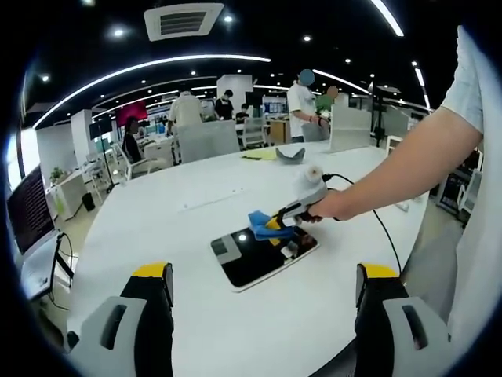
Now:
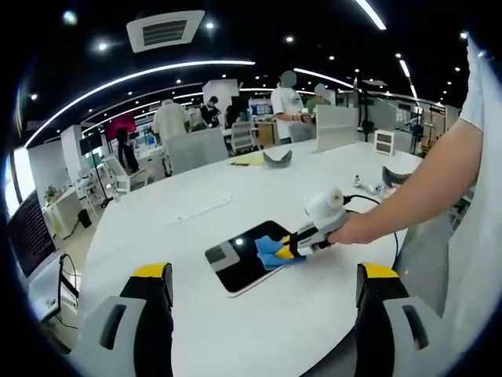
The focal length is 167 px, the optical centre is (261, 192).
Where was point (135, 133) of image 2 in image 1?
[146, 122]
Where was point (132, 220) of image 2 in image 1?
[137, 205]
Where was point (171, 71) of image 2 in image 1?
[186, 62]
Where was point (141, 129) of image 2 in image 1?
[152, 118]
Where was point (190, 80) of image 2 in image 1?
[204, 73]
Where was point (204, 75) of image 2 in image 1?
[219, 69]
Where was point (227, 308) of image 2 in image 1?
[230, 303]
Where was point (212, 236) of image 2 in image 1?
[218, 226]
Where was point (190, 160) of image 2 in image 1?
[200, 150]
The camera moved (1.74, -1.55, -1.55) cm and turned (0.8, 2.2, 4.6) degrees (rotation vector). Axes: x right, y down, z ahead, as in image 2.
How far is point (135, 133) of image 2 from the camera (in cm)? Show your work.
Match in image 1: (146, 122)
Lens distortion: too large to triangulate
Depth by eye ≈ 517.4 cm
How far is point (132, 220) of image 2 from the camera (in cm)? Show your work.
Match in image 1: (137, 205)
Lens distortion: too large to triangulate
Depth by eye ≈ 58.0 cm
